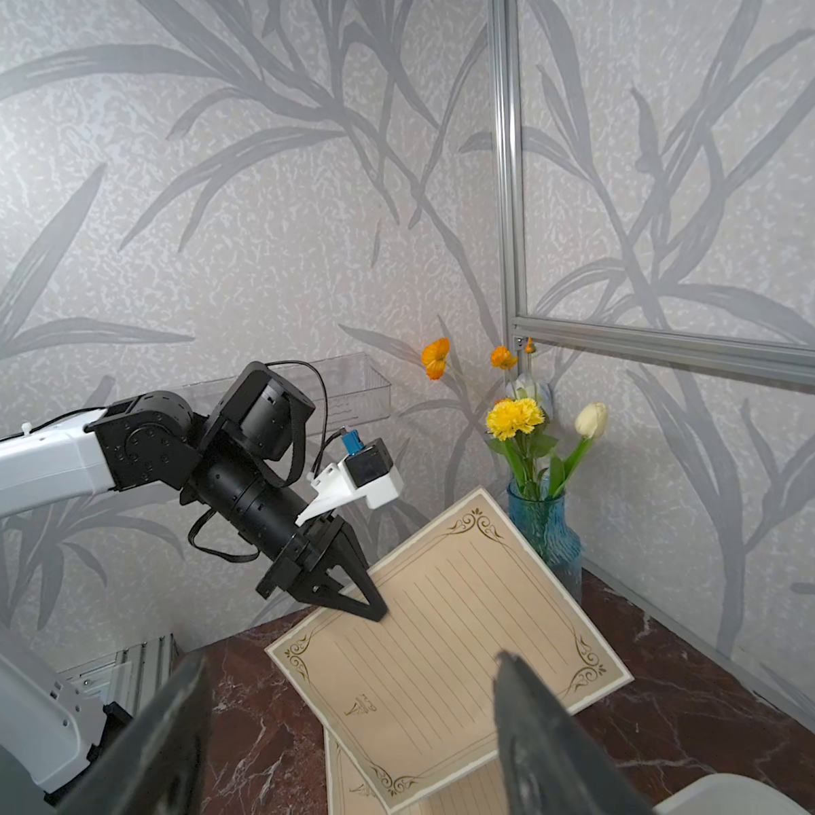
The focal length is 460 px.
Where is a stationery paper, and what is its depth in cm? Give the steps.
Location: (393, 680)
Opposite edges: (340, 743), (557, 581)
Size in the image = √((557 − 340)² + (743 − 581)²) = 271 px
Actual size ≈ 24.4 cm
Depth = focal length × actual size / size in the image = 460 × 24.4 / 271 = 41.4 cm
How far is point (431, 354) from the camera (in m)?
0.76
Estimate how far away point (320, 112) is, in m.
0.69
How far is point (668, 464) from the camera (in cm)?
64.9
